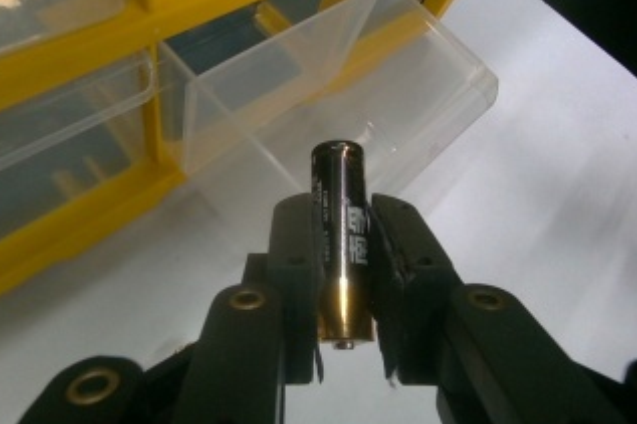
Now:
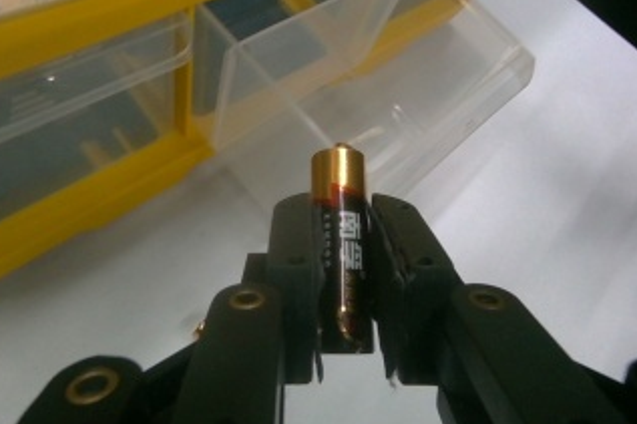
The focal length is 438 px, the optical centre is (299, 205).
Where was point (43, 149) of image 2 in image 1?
[10, 185]
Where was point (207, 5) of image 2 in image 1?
[168, 41]
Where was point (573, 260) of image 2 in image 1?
[550, 269]
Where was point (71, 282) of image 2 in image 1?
[45, 312]
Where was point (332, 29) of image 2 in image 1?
[300, 53]
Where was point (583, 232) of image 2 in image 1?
[559, 240]
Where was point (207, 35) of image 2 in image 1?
[170, 69]
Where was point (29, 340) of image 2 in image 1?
[3, 374]
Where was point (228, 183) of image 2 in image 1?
[203, 206]
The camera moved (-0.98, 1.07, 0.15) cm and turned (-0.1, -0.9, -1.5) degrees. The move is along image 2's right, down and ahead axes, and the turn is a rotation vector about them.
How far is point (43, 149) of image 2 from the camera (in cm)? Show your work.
Match in image 1: (10, 185)
Lens distortion: small
Corrected for the turn = (10, 185) rotated by (0.1, 0.9, 1.5) degrees = (20, 177)
Shift in y = 177 - 149 = 28 px
Pixels from centre = 177 - 205 = -28 px
Depth = (focal length * move down - pixels from centre * move ahead) / shift = (438 * 1.07 - (-28) * 0.15) / 28 = (468.66 - (-4.2)) / 28 = 472.86 / 28 = 16.9 cm
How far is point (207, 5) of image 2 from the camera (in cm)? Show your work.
Match in image 1: (168, 41)
Lens distortion: small
Corrected for the turn = (168, 41) rotated by (0.1, 0.9, 1.5) degrees = (180, 38)
Shift in y = 38 - 5 = 33 px
Pixels from centre = 38 - 205 = -167 px
Depth = (focal length * move down - pixels from centre * move ahead) / shift = (438 * 1.07 - (-167) * 0.15) / 33 = (468.66 - (-25.05)) / 33 = 493.71 / 33 = 15.0 cm
